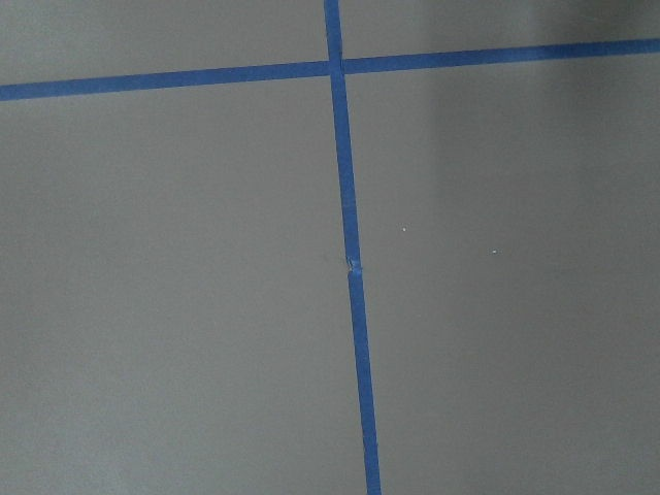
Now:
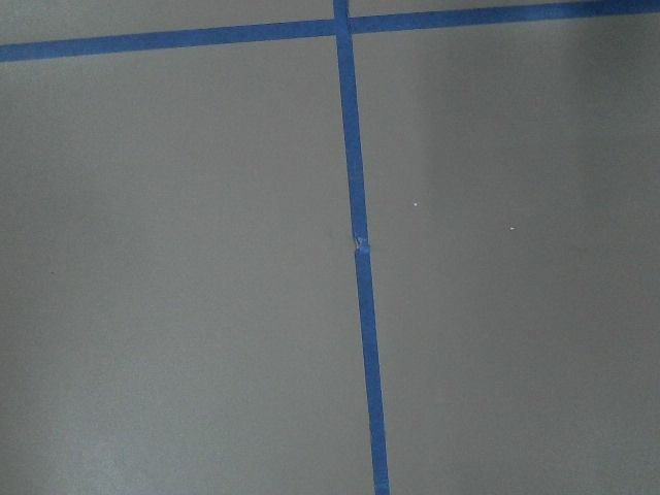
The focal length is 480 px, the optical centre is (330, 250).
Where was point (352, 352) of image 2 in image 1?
[346, 368]
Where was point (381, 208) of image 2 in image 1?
[372, 233]
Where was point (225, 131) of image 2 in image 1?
[228, 162]
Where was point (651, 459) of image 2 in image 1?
[631, 471]
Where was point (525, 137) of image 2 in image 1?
[505, 168]
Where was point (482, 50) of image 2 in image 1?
[464, 88]
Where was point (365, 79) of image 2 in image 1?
[357, 115]
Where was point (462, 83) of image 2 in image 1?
[446, 118]
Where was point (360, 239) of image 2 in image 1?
[353, 262]
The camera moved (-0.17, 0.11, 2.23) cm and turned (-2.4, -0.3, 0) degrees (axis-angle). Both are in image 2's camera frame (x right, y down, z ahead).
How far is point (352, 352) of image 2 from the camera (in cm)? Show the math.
In image 1: (346, 368)
Lens distortion: small
With the camera's turn undone = (346, 368) rotated by (2.4, 0.3, 0) degrees = (348, 347)
Parallax in y = 347 - 352 = -5 px, too small to triangulate
Depth ≈ 32.1 cm
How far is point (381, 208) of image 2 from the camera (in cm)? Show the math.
In image 1: (372, 233)
Lens distortion: small
With the camera's turn undone = (372, 233) rotated by (2.4, 0.3, 0) degrees = (375, 213)
Parallax in x = 375 - 381 = -6 px, too small to triangulate
Depth ≈ 31.2 cm
